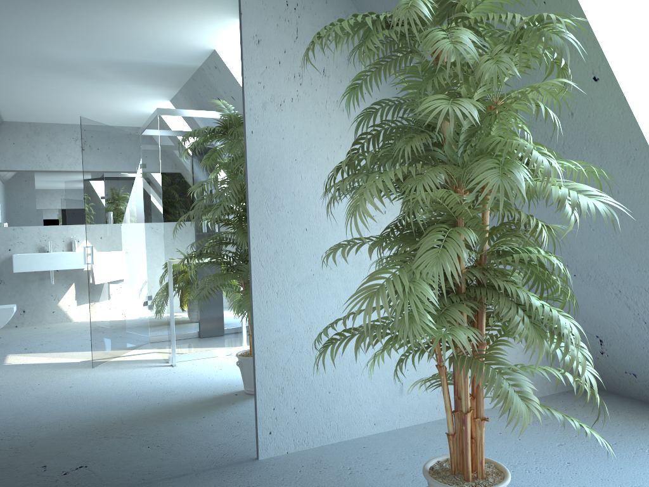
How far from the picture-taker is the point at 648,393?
10.5 ft

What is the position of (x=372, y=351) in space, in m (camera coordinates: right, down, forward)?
(0.25, 0.56, 2.92)

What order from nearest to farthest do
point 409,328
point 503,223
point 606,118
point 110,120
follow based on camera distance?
1. point 409,328
2. point 503,223
3. point 606,118
4. point 110,120

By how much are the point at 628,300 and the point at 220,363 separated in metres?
2.03

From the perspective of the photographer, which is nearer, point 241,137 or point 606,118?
point 606,118

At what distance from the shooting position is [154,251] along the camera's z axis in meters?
2.45

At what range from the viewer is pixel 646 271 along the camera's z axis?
258 cm

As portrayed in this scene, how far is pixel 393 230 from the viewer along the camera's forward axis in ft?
6.68

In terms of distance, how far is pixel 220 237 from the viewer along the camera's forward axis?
258 centimetres

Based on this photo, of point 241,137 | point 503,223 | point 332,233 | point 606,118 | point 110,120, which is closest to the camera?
point 503,223

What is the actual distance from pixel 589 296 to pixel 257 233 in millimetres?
1807

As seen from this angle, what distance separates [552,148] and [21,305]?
7.67 ft

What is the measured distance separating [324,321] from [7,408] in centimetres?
140

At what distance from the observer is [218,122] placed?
101 inches

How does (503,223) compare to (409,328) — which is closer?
(409,328)

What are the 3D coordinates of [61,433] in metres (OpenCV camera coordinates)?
(-1.08, 0.78, 2.30)

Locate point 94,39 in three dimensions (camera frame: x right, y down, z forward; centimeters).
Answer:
(-96, -85, 234)

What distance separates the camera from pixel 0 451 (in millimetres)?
2203

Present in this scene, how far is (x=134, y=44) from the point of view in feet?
7.89

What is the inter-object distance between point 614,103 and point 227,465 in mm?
2245

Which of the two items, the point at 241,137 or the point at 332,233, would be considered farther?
the point at 332,233

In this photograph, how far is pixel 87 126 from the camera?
233 centimetres

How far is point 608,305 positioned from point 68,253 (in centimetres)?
263
